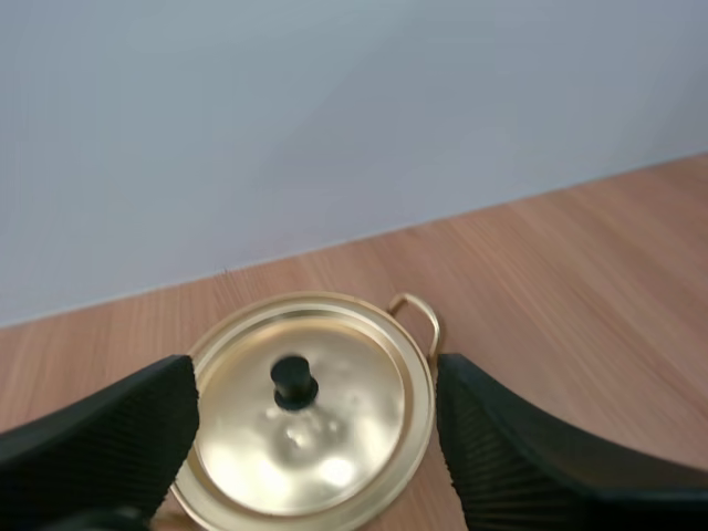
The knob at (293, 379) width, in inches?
Probably around 0.9 inches.
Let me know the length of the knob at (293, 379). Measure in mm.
Estimated 34 millimetres.
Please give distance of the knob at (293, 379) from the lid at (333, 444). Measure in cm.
Straight line: 4.3 centimetres.
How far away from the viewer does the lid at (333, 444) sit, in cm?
It's roughly 24.5 centimetres from the lens.
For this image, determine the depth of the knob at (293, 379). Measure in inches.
Looks like 9.8 inches.
